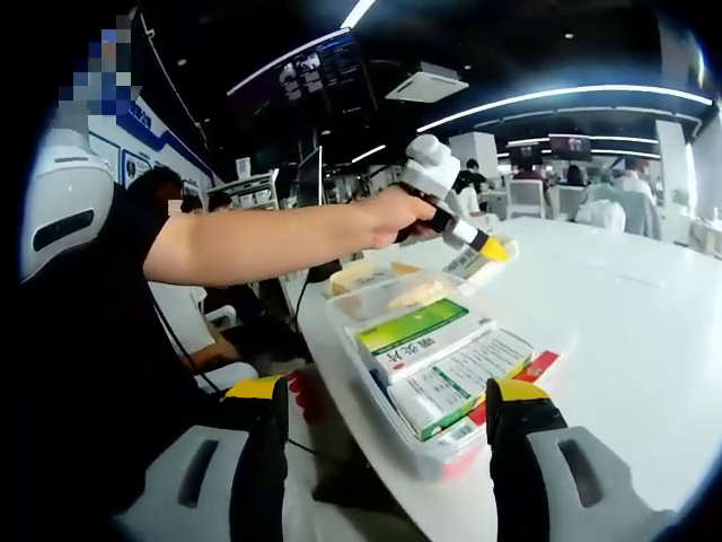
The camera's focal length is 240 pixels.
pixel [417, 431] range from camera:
13.5 centimetres
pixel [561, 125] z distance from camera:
324.1 centimetres
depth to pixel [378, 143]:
456.3 centimetres
